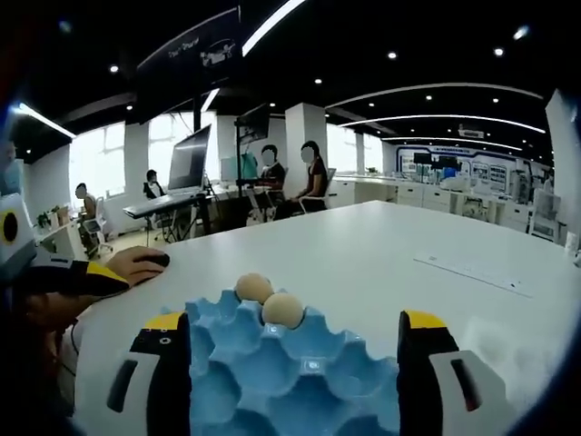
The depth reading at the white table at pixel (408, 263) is 13 inches.
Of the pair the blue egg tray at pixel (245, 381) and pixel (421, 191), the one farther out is pixel (421, 191).
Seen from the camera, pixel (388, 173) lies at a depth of 234 inches.
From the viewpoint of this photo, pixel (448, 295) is 8 inches away.
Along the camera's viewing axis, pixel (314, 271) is 13 inches out.
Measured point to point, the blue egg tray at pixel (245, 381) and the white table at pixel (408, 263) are 13 inches apart.
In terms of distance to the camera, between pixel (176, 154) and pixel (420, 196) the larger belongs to pixel (420, 196).
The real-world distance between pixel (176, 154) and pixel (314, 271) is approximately 32 inches.
